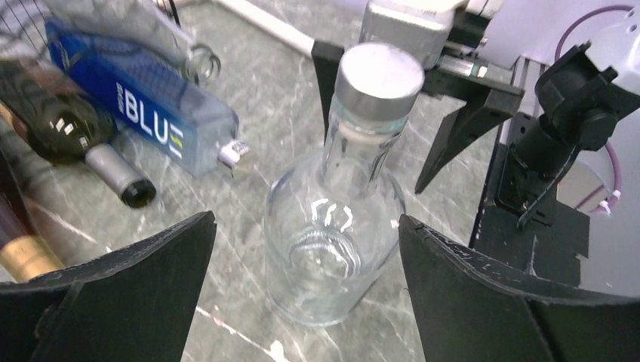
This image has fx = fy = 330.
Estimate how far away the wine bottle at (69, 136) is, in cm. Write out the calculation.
Real span ≈ 6.8 cm
Opposite edges: (49, 161), (97, 105)
Apparent span = √((97 − 49)² + (161 − 105)²) = 74 px
Depth = focal length × real span / apparent span = 330 × 6.8 / 74 = 30.3 cm
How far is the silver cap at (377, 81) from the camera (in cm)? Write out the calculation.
Real span ≈ 3.1 cm
Opposite edges: (339, 65), (415, 98)
Apparent span = √((415 − 339)² + (98 − 65)²) = 83 px
Depth = focal length × real span / apparent span = 330 × 3.1 / 83 = 12.3 cm
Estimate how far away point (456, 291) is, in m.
0.087
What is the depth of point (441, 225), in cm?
37.1
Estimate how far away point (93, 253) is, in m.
0.304
